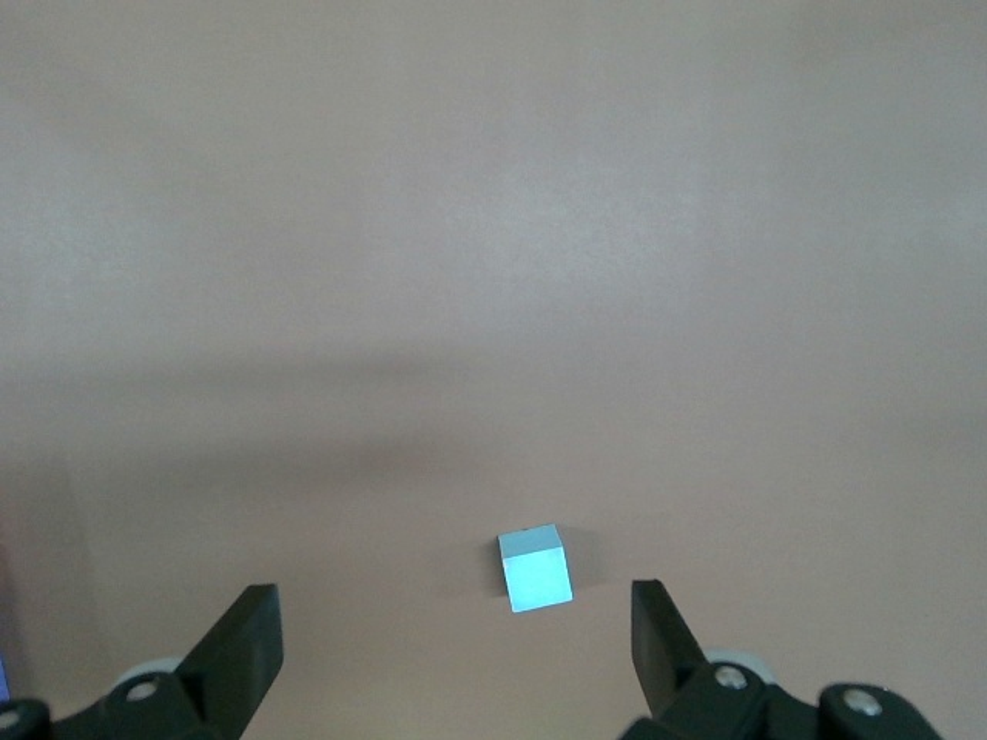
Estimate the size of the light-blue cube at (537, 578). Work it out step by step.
Physical size ≈ 7.7 cm
Edges: (528, 530), (543, 607)
Apparent size = √((543 − 528)² + (607 − 530)²) = 78 px
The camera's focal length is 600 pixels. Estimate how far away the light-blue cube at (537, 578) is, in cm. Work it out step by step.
Depth = focal length × physical size ÷ apparent size = 600 × 7.7 ÷ 78 = 59.2 cm
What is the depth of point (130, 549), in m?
0.627
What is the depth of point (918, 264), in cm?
61.5
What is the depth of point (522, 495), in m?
0.636
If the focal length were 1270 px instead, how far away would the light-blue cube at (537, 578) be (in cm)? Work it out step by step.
Depth = focal length × physical size ÷ apparent size = 1270 × 7.7 ÷ 78 = 125.4 cm
